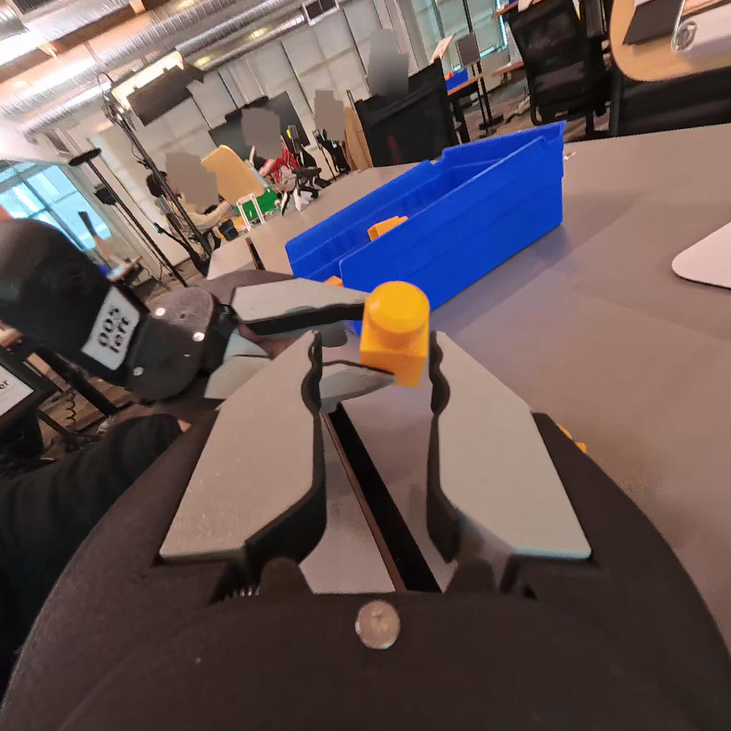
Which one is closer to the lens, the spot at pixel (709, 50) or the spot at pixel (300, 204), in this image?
The spot at pixel (709, 50)
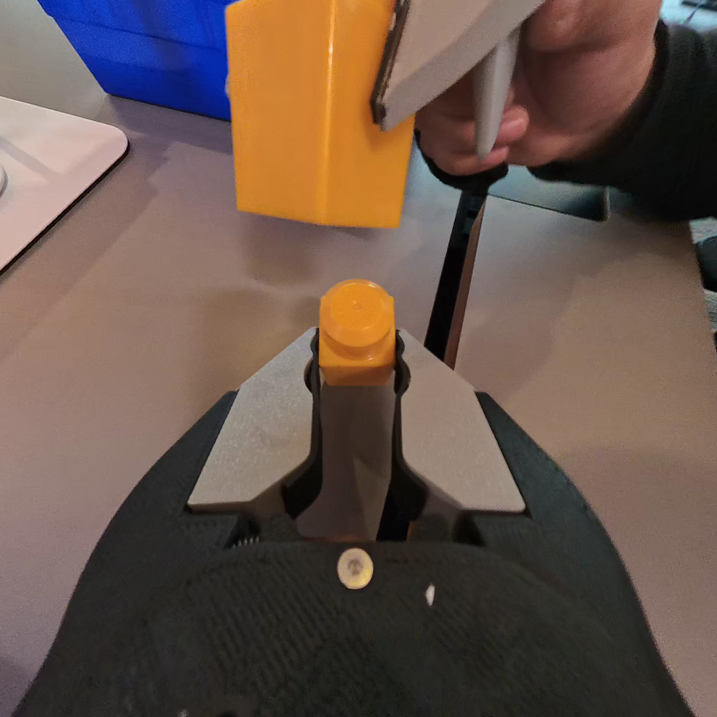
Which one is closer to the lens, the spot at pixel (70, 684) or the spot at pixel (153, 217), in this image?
The spot at pixel (70, 684)
